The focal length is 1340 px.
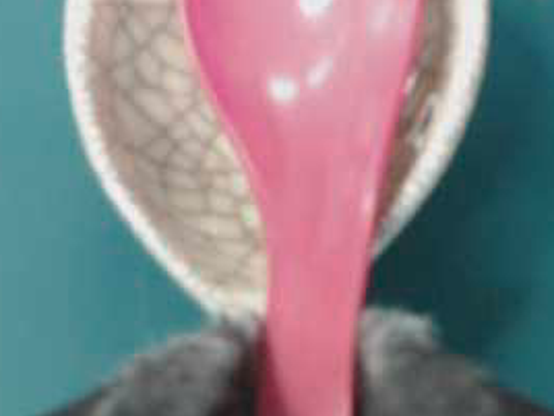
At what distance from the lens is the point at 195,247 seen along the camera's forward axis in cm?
19.0

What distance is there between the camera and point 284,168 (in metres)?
0.178

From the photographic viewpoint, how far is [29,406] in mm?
198

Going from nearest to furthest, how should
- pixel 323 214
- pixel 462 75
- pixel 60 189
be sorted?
pixel 323 214 → pixel 462 75 → pixel 60 189

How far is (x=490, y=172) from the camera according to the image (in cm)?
21.8

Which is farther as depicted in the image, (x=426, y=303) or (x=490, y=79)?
(x=490, y=79)

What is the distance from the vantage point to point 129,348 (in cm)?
20.3

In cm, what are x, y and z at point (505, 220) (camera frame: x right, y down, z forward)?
(3.6, 0.2, 21.3)

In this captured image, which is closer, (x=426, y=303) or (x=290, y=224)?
(x=290, y=224)

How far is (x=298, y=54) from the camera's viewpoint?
18.6cm

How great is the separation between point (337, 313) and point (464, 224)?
0.180ft

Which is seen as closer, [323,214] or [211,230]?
[323,214]

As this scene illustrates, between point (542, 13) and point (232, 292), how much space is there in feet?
0.290

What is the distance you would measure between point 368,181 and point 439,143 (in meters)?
0.023

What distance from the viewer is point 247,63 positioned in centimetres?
18.8

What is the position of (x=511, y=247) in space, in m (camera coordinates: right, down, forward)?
(0.037, 0.006, 0.210)

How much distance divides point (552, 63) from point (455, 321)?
0.175ft

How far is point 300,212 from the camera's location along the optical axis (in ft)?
0.569

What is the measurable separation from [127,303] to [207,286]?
0.103 feet

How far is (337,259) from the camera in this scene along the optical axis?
0.168 meters

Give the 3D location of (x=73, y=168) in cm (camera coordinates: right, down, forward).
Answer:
(-3.3, -0.6, 22.2)

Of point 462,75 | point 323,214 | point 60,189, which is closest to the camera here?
point 323,214
